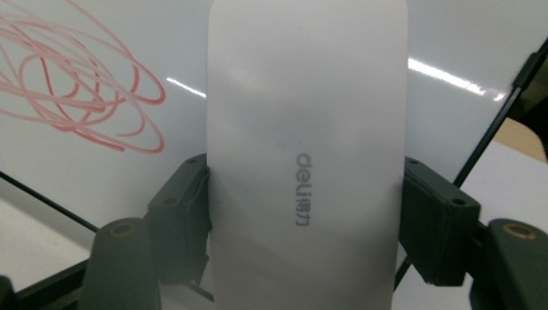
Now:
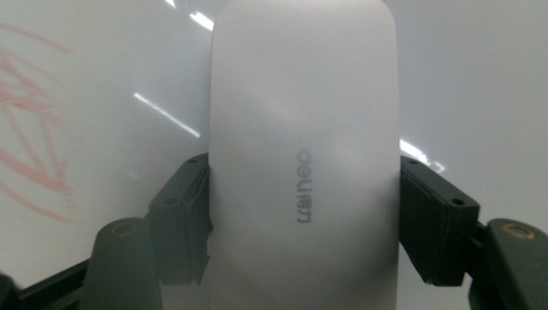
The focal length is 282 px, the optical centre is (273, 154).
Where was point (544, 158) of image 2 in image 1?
out of view
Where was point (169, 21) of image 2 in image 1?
out of view
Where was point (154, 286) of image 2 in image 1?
on the gripper
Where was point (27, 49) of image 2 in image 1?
out of view
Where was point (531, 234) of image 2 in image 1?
on the gripper
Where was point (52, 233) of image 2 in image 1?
[27, 132]
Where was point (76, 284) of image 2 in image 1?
on the gripper
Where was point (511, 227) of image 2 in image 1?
on the gripper
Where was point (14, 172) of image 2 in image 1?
out of view
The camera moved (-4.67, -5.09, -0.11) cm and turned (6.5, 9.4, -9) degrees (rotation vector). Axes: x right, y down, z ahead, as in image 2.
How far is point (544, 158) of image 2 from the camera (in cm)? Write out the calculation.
Match in image 1: out of view, so can't triangulate
Estimated depth ≈ 14.2 cm
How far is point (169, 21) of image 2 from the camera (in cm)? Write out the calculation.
Match in image 1: out of view, so can't triangulate
Estimated depth ≈ 12.2 cm
